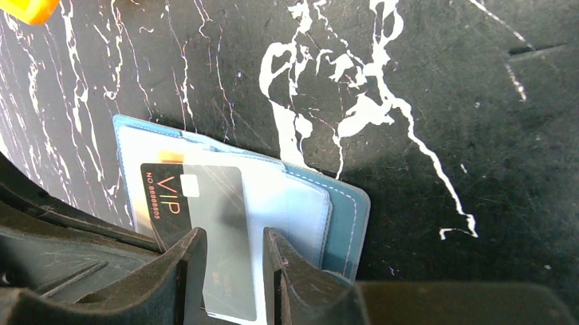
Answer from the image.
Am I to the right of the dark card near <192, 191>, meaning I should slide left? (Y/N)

Y

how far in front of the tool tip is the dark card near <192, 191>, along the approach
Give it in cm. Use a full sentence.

Along where the gripper points, the separation between its tips and the dark card near <192, 191> is 2.4 centimeters.

